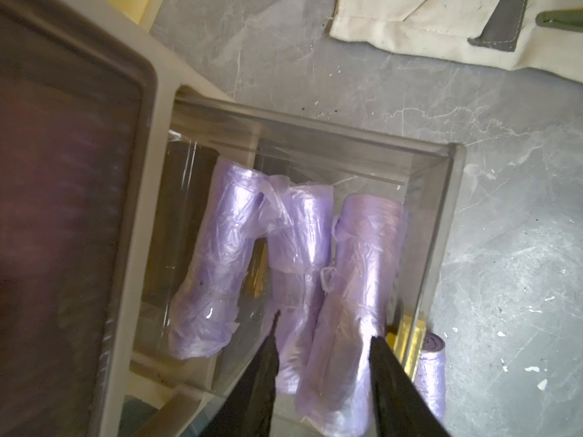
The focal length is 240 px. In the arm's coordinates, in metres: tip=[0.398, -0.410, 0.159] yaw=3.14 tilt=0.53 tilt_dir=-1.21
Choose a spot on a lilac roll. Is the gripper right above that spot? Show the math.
Lilac roll: at (333, 396)
Spot straight below the gripper: (327, 330)
Gap right in the image ≈ 0.003 m
Gap up in the image ≈ -0.023 m
Image right, in the arm's axes = (cos(yaw), sin(yaw)) = (cos(3.14), sin(3.14)) = (-1.000, 0.002)
Image up, in the arm's axes = (-sin(yaw), cos(yaw)) = (-0.002, -1.000)
Move = gap right × image right + gap up × image up = 0.003 × (-1.000, 0.002) + (-0.023) × (-0.002, -1.000) = (-0.003, 0.023) m
New position = tip + move = (0.398, -0.410) + (-0.003, 0.023) = (0.395, -0.387) m
Length of the move = √((-0.003)² + 0.023²) = 0.023 m
Lined up (within 0.02 m)? 0.023 ≥ 0.02, so no
